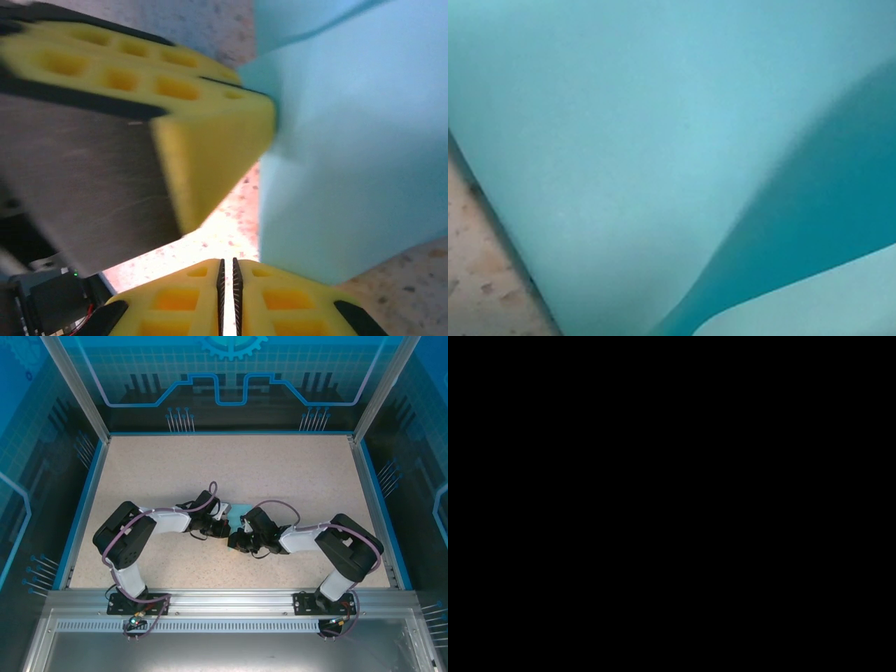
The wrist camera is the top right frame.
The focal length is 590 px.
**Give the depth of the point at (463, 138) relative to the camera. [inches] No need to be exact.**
about 3 inches

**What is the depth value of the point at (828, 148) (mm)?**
about 106 millimetres

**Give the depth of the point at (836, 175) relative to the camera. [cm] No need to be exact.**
about 11 centimetres

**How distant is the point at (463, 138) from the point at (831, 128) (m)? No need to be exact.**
about 0.06 metres

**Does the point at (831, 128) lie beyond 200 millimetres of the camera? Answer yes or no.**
no

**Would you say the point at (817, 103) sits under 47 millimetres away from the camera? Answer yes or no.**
no

